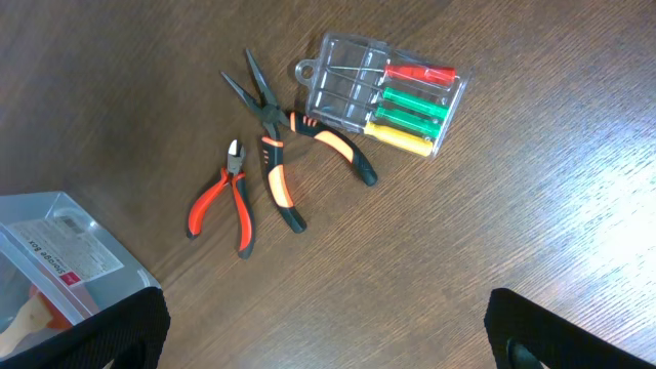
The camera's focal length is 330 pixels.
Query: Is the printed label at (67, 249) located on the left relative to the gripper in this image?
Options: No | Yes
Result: Yes
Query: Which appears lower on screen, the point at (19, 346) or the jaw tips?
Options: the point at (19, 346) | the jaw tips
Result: the point at (19, 346)
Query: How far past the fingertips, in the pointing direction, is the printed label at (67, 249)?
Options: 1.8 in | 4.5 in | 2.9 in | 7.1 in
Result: 7.1 in
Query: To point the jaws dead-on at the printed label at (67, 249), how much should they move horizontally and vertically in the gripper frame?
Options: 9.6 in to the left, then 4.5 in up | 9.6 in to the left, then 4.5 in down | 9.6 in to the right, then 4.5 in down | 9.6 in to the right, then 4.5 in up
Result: 9.6 in to the left, then 4.5 in down
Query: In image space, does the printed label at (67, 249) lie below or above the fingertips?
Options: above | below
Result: above
